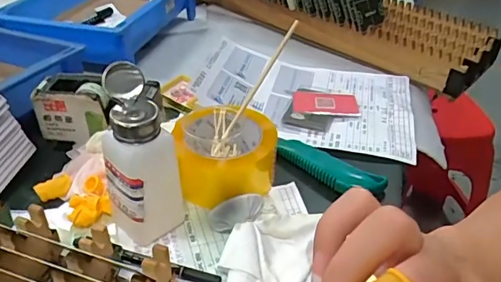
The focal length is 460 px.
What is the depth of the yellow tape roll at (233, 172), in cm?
48.8
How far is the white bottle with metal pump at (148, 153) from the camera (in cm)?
40.1
